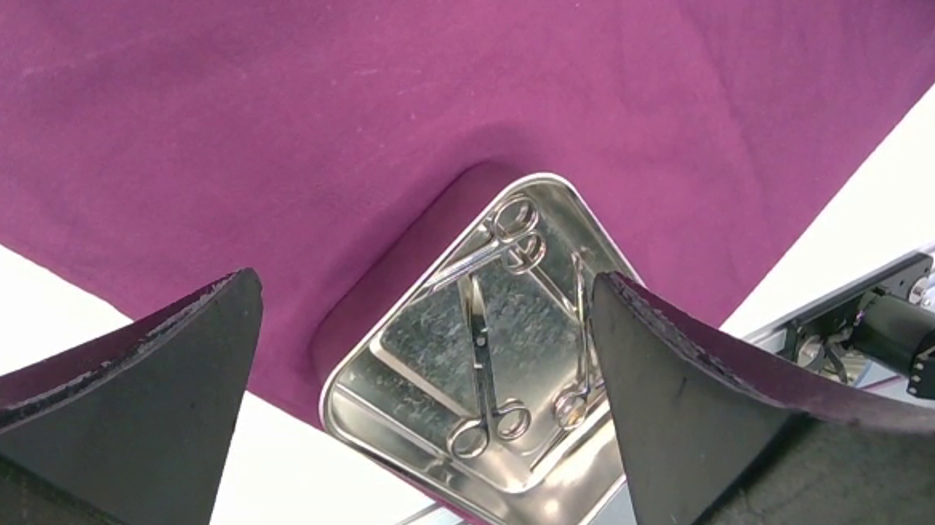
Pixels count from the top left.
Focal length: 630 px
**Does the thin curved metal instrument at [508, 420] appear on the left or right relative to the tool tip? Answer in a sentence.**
Aligning the TCP with the thin curved metal instrument at [508, 420] requires a shift to the right.

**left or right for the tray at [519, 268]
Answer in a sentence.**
Relative to the end effector, the tray falls on the right.

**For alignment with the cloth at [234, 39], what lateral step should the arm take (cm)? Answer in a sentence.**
With respect to the gripper tips, the lateral displacement of the cloth is 7.9 cm left.

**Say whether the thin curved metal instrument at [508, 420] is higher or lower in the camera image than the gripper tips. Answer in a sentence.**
In the camera image, the thin curved metal instrument at [508, 420] appears lower than the gripper tips.

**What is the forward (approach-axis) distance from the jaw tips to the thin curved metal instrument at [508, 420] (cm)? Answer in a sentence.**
Counting only the direction the gripper points, the thin curved metal instrument at [508, 420] is ahead of the jaw tips by 6.7 cm.

